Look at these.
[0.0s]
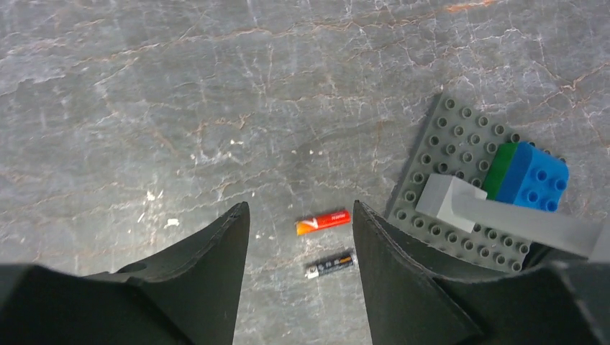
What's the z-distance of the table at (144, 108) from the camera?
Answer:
Approx. 22.7 cm.
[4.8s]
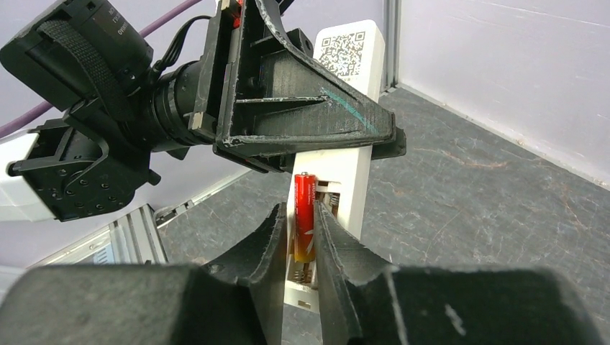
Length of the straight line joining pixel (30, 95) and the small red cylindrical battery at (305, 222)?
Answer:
Approx. 56.2 cm.
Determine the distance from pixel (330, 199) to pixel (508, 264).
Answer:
Approx. 46.4 cm.
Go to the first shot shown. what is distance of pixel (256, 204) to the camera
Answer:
Approx. 24.0 cm.
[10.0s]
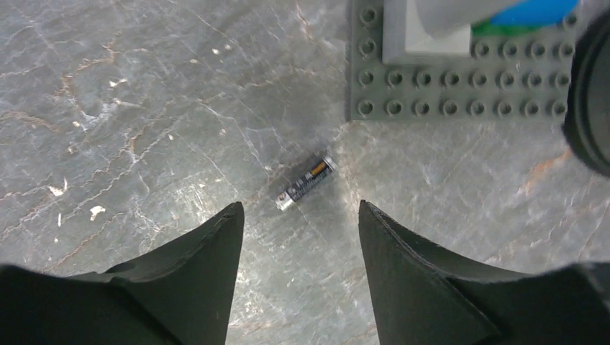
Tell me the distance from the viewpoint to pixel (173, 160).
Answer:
Approx. 18.3 cm.
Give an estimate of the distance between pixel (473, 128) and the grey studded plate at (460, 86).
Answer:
Approx. 2.9 cm.
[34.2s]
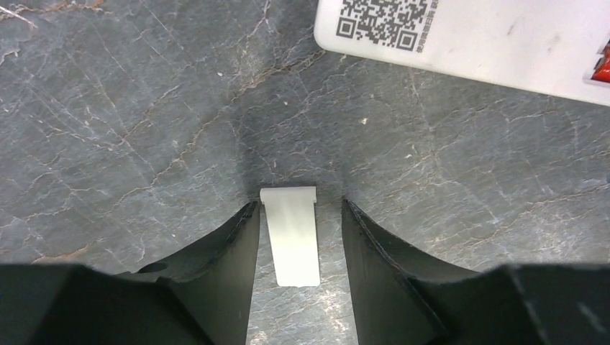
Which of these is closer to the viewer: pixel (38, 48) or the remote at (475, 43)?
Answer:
The remote at (475, 43).
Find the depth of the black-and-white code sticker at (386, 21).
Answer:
Approx. 9.6 cm.
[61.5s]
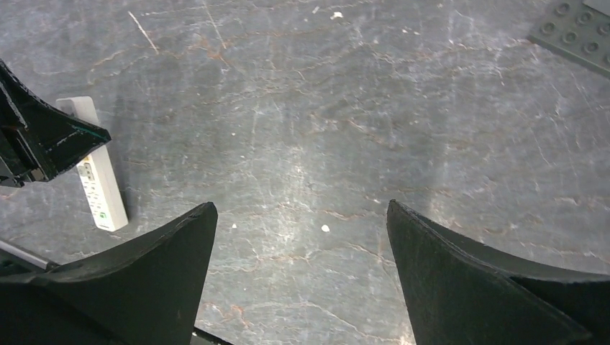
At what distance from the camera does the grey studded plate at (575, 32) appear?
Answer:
Approx. 23.2 cm.
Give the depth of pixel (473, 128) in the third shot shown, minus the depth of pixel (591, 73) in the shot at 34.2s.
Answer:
8.9 cm.
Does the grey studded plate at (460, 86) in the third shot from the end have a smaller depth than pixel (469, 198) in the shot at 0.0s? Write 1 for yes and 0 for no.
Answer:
1
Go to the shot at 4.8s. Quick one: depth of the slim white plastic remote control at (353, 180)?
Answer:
Approx. 14.6 cm.
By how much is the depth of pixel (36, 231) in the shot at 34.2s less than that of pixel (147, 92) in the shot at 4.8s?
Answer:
4.2 cm.
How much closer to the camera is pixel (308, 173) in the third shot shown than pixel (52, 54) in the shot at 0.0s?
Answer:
3.8 cm.
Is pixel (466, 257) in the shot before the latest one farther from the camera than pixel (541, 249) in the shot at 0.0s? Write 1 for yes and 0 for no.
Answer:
0
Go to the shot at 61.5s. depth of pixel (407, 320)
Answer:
Approx. 27.6 cm.
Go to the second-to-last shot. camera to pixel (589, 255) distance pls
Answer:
Approx. 15.6 cm.
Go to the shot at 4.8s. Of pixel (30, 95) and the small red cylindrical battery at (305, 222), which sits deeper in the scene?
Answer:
Pixel (30, 95).
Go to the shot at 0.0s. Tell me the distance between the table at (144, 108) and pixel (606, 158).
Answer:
Approx. 39.7 cm.
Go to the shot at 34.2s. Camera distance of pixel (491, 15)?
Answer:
Approx. 9.3 cm.
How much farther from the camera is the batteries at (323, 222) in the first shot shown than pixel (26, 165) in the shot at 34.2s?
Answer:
8.4 cm.
